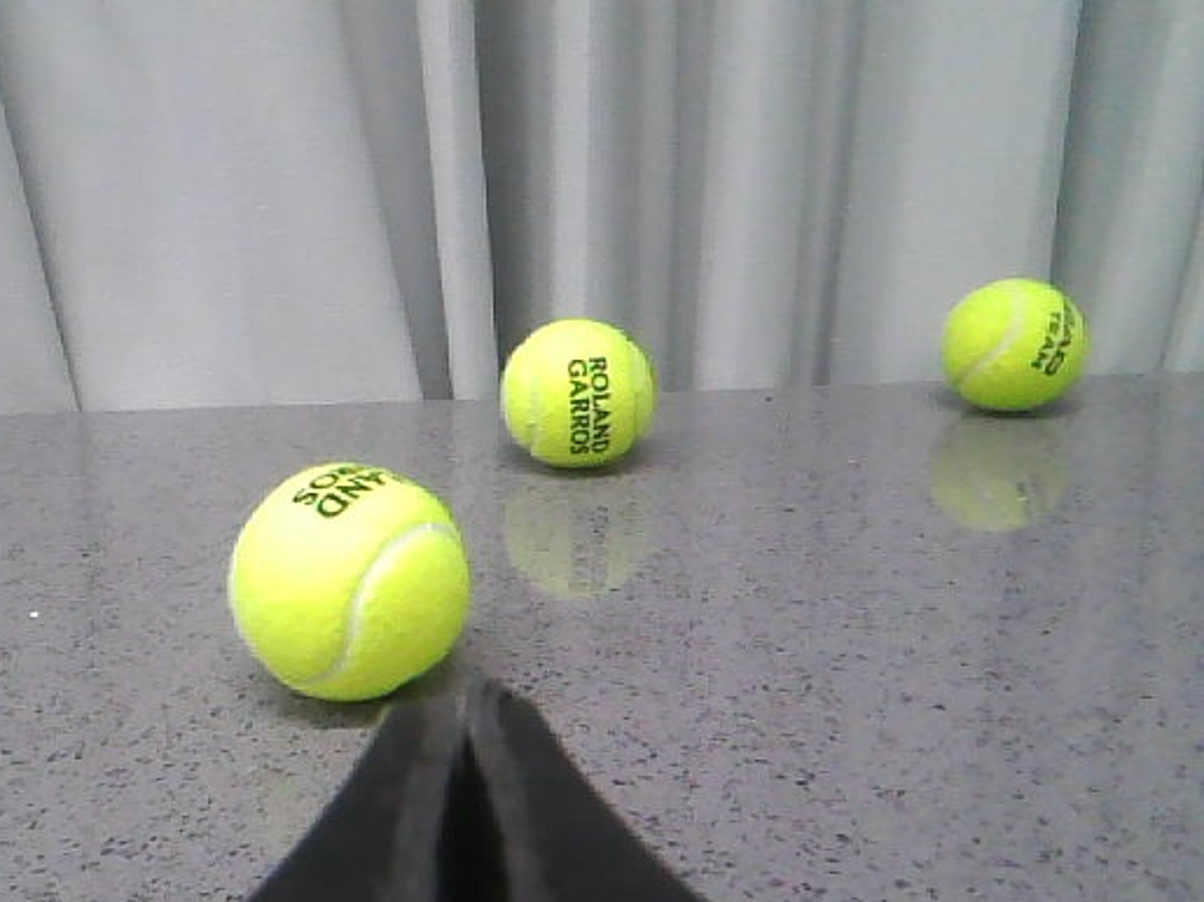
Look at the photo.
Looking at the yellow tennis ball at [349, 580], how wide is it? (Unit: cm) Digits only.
6.8
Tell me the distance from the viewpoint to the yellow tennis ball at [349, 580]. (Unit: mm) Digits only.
301
